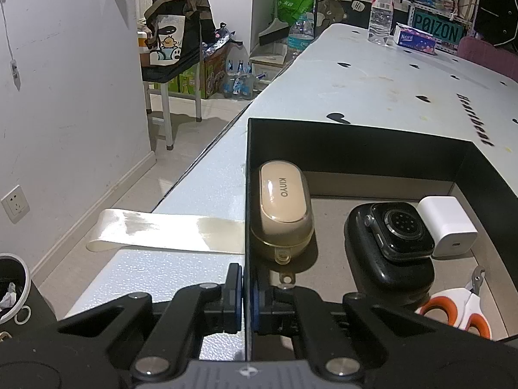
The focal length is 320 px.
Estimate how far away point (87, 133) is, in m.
1.043
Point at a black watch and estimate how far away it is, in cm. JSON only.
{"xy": [395, 236], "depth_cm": 17.7}
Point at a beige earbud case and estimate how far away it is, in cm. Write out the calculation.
Pixel: (285, 214)
Edges: (259, 211), (312, 213)
Apparent size = √((312 - 259)² + (213 - 211)²) = 53 px
True size ≈ 3.4 cm
Distance = focal length × true size / apparent size = 320 × 3.4 / 53 = 20.5 cm
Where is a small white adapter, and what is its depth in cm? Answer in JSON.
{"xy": [449, 227], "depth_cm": 20.3}
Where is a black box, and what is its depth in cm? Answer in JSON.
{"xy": [508, 192], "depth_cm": 18.1}
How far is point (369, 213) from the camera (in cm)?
19.8
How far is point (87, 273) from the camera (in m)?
1.025
